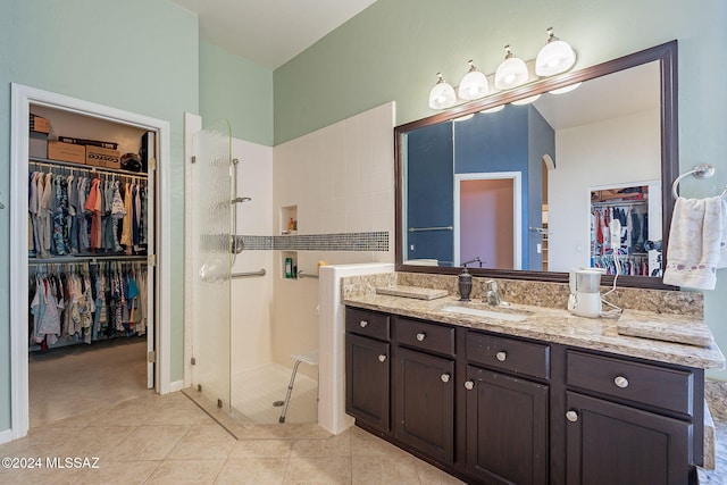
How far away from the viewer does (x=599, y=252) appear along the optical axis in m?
1.56

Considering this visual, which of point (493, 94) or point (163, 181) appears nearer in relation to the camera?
point (493, 94)

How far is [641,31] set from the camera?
57.5 inches

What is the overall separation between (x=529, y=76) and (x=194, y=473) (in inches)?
106

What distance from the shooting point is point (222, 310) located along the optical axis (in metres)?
2.33

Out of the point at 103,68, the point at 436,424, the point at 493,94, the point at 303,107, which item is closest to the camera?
the point at 436,424

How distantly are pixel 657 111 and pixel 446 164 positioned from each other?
1.04m

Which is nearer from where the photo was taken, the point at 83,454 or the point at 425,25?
the point at 83,454

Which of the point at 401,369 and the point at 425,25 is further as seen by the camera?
the point at 425,25

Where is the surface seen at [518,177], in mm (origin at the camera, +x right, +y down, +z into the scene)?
(872, -364, 1846)

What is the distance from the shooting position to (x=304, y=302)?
3031 millimetres

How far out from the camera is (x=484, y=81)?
1888mm

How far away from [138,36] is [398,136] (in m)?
2.06

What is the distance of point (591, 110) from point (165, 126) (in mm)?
2831

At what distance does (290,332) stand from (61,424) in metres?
1.65

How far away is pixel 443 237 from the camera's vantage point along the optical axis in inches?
84.8

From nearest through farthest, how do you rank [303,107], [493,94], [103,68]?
[493,94]
[103,68]
[303,107]

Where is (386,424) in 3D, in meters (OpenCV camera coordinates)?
(0.13, 1.00, 1.80)

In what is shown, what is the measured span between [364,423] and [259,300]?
5.74 ft

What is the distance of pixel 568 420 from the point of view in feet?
3.93

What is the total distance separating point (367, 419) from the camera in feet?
6.18

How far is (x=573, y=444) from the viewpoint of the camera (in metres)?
1.19

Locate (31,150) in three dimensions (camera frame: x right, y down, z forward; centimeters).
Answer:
(-335, -93, 331)
